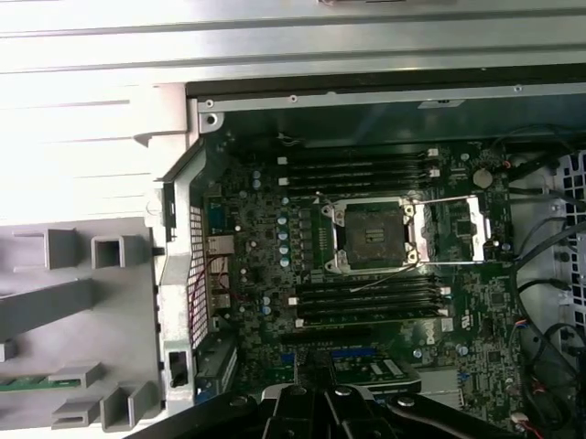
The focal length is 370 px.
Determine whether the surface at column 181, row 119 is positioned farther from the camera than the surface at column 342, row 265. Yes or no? No.
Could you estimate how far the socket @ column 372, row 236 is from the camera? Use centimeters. I'd say 36.3cm.
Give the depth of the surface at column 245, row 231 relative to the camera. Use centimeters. It's roughly 36.1cm from the lens.
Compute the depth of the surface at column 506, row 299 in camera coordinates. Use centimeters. Around 36.7cm.
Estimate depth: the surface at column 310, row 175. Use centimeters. The camera is 36.3cm from the surface at column 310, row 175.
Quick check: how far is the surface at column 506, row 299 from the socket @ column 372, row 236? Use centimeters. Straight line: 15.3cm.
